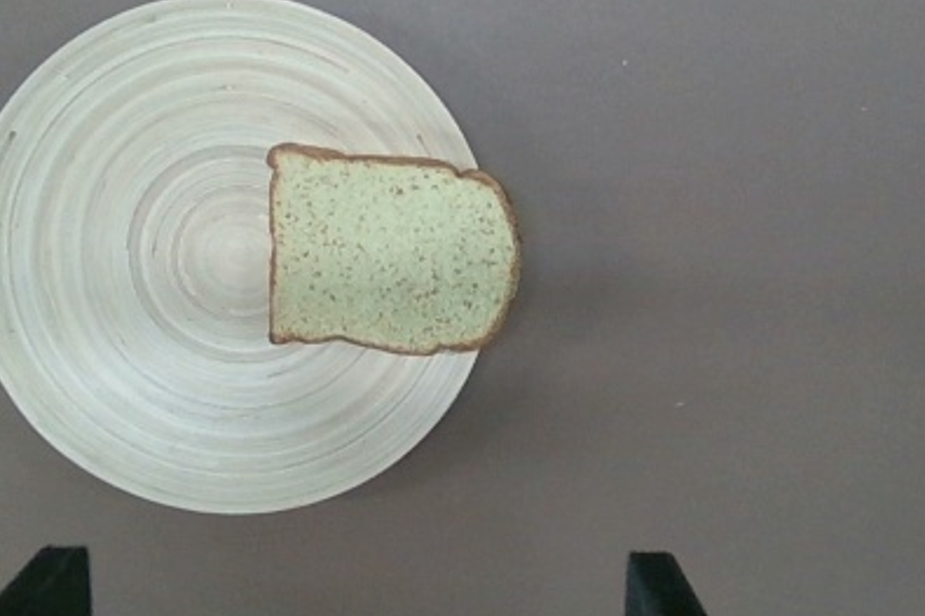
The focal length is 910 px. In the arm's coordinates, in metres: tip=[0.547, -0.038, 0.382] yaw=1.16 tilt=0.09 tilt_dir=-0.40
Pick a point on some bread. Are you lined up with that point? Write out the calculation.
Bread: at (394, 249)
Spot straight below the gripper: (400, 229)
Error right in the image ≈ -0.002 m
Error up in the image ≈ -0.012 m
Image right, in the arm's axes = (cos(yaw), sin(yaw)) = (cos(1.16), sin(1.16)) = (0.399, 0.917)
Image up, in the arm's axes = (-sin(yaw), cos(yaw)) = (-0.917, 0.399)
Move = error right × image right + error up × image up = -0.002 × (0.399, 0.917) + (-0.012) × (-0.917, 0.399) = (0.010, -0.007) m
New position = tip + move = (0.547, -0.038) + (0.010, -0.007) = (0.557, -0.045) m
Length of the move = √(0.010² + (-0.007)²) = 0.012 m
Lined up (within 0.02 m)? 0.012 < 0.02, so yes
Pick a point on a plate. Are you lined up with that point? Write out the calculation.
Plate: at (113, 233)
Spot straight below the gripper: (400, 229)
Error right in the image ≈ -0.169 m
Error up in the image ≈ -0.006 m
Image right, in the arm's axes = (cos(yaw), sin(yaw)) = (cos(1.16), sin(1.16)) = (0.399, 0.917)
Image up, in the arm's axes = (-sin(yaw), cos(yaw)) = (-0.917, 0.399)
Move = error right × image right + error up × image up = -0.169 × (0.399, 0.917) + (-0.006) × (-0.917, 0.399) = (-0.062, -0.157) m
New position = tip + move = (0.547, -0.038) + (-0.062, -0.157) = (0.485, -0.195) m
Length of the move = √((-0.062)² + (-0.157)²) = 0.169 m
Lined up (within 0.02 m)? 0.169 ≥ 0.02, so no
